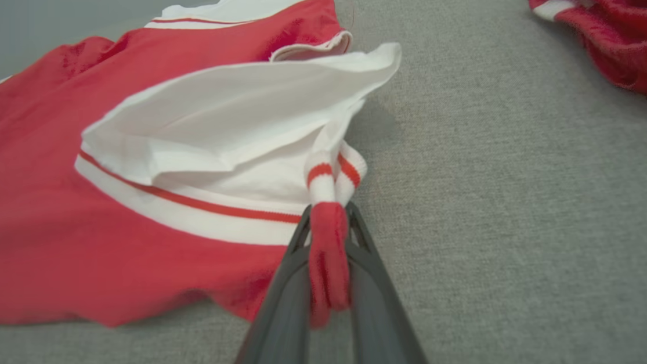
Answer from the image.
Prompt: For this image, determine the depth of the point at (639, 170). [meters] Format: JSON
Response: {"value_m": 0.114}

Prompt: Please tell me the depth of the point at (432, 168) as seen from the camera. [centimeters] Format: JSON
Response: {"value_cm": 12.9}

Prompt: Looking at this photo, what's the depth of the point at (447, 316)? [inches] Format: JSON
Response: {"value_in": 3.8}

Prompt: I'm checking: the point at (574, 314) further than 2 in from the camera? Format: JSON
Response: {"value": true}

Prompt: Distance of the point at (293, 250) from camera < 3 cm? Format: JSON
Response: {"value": false}

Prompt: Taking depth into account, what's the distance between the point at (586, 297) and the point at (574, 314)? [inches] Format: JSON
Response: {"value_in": 0.3}

